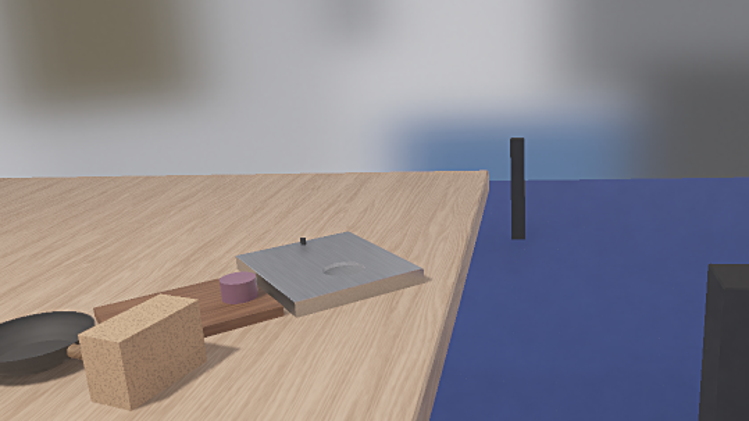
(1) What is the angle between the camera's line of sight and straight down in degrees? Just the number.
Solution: 75
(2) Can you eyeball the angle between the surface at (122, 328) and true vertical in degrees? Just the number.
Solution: 90
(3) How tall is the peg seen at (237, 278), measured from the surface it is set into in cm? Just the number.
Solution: 1.6
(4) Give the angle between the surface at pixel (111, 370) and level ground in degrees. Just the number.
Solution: 90
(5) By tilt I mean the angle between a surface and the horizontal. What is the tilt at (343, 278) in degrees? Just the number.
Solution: 5
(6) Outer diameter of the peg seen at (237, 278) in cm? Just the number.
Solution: 2.8
